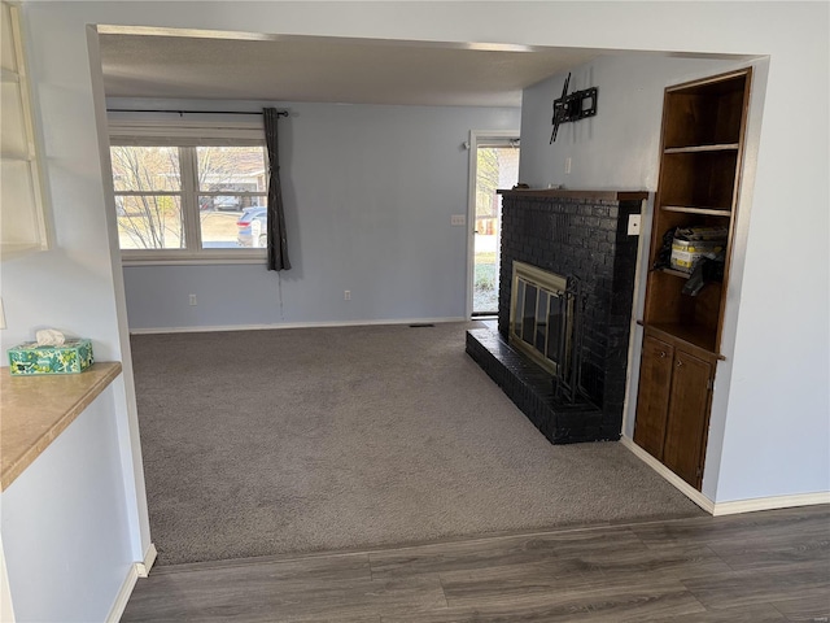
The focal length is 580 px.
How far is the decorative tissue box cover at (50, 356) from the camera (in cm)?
187.9
